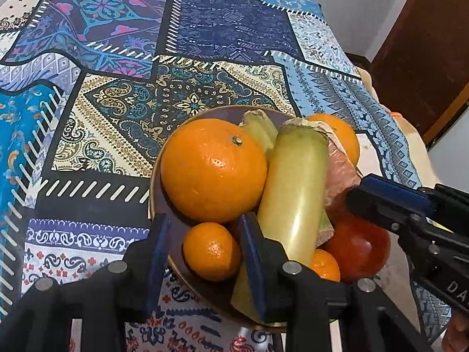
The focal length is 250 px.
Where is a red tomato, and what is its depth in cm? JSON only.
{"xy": [360, 245], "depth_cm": 13.0}
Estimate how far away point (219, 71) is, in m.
0.286
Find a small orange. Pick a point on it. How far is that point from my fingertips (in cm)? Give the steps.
Where the fingertips would meet: pixel (207, 221), depth ≈ 13.1 cm
Small orange: pixel (210, 249), depth ≈ 12.1 cm
Forward = object depth - fingertip depth = 12.1 - 13.1 = -1.0 cm
Right of the fingertips ≈ 0.1 cm
Down from the fingertips ≈ 1.2 cm
Total distance = sqrt(forward^2 + right^2 + down^2) = sqrt((-1.0)^2 + 0.1^2 + 1.2^2) = 1.6 cm
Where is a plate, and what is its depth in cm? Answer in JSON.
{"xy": [217, 295], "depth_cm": 12.3}
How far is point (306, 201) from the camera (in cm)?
12.2
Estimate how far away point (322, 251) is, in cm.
13.8
